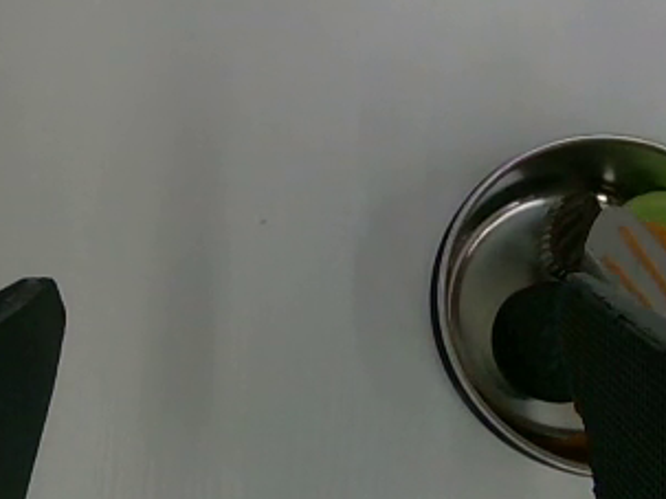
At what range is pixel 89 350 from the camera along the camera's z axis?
36.4 cm

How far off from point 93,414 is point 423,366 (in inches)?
5.45

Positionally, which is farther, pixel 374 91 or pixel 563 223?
pixel 374 91

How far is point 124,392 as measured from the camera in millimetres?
361

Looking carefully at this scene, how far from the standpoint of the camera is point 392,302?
362 millimetres

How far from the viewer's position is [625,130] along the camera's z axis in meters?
0.37

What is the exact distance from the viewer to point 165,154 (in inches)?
14.84

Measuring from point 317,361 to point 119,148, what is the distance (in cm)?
12.9

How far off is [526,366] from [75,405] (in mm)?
185

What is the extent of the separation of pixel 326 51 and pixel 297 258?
3.72 inches

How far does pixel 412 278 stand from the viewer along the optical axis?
36.3cm

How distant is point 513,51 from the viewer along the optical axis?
378 mm

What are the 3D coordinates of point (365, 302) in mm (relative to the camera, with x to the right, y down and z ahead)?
(13, 22, 363)

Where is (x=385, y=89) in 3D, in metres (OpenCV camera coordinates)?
(0.023, -0.071, 0.378)

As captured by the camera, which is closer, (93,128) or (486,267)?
(486,267)

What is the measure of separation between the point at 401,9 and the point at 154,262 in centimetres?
15.7

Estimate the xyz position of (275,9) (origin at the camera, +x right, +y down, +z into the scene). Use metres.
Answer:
(-0.026, -0.110, 0.386)

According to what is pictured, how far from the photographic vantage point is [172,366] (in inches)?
14.25

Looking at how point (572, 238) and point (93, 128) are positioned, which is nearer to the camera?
point (572, 238)

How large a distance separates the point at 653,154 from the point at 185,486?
22.5 centimetres

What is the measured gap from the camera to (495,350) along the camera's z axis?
34.6cm
